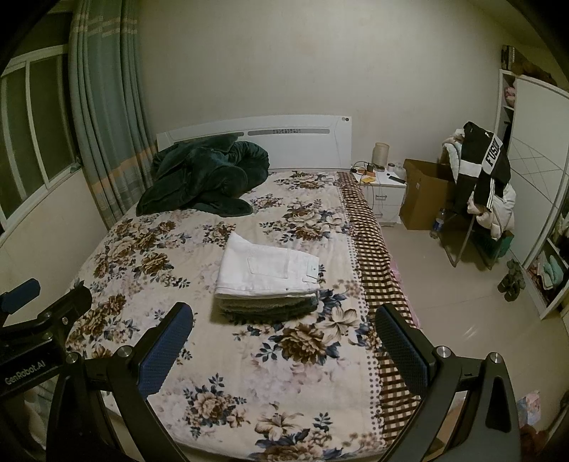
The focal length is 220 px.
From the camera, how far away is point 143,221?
1.225 meters

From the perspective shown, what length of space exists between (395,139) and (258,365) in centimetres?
214.2

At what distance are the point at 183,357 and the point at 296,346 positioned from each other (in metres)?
0.391

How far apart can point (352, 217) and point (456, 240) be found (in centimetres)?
146.3

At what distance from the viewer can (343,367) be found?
0.586m

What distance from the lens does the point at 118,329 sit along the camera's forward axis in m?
0.663

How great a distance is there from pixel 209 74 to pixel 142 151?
3.072 ft

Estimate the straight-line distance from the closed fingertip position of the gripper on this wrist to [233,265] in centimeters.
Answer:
59.3

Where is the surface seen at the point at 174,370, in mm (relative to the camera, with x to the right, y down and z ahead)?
(-370, 434, 580)

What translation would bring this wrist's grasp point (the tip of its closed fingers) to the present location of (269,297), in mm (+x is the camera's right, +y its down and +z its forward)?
(-45, 130, 511)

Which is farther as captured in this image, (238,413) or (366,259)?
(366,259)

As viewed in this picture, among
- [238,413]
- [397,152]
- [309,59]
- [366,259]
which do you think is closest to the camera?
[238,413]

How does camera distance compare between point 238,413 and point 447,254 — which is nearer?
point 238,413

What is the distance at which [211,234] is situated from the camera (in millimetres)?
1115

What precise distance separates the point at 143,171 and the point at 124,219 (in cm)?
67.7

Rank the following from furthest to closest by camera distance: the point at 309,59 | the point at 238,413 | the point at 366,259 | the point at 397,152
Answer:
the point at 397,152 → the point at 309,59 → the point at 366,259 → the point at 238,413

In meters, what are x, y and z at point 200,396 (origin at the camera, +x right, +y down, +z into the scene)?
(-0.265, 0.490, 0.531)

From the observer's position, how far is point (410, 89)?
1410 mm

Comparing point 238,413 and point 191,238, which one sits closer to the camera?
point 238,413

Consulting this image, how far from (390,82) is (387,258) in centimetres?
165.0

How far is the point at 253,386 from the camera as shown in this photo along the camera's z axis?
1.838 feet

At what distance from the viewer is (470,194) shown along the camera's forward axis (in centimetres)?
120.4

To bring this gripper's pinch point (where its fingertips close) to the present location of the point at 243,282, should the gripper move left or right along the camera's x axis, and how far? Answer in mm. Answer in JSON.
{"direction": "left", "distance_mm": 126}

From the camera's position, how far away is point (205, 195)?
4.192 ft

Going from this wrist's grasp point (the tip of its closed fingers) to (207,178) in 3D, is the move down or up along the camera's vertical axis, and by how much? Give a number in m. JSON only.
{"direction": "up", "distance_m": 0.425}

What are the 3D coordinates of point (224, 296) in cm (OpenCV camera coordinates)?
(-18.0, 16.6, 63.5)

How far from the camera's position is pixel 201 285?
2.811 ft
